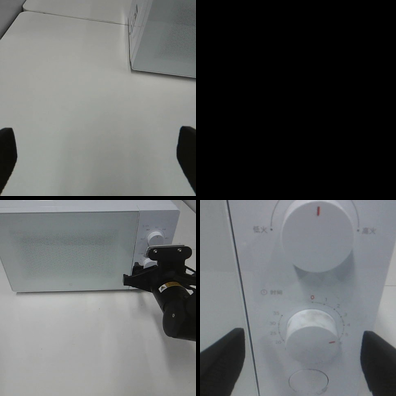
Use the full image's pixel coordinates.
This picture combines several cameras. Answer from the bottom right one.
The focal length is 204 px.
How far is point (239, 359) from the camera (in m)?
0.108
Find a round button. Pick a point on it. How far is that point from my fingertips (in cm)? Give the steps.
Where the fingertips would meet: pixel (305, 343), depth ≈ 12.0 cm
Round button: pixel (309, 381), depth ≈ 18.2 cm
Ahead = object depth − fingertip depth = 18.2 − 12.0 = 6.2 cm
Right of the fingertips ≈ 0.3 cm
Down from the fingertips ≈ 4.9 cm
Distance = √(ahead² + right² + down²) = √(6.2² + 0.3² + 4.9²) = 7.9 cm
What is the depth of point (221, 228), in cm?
10.9
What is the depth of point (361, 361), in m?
0.121
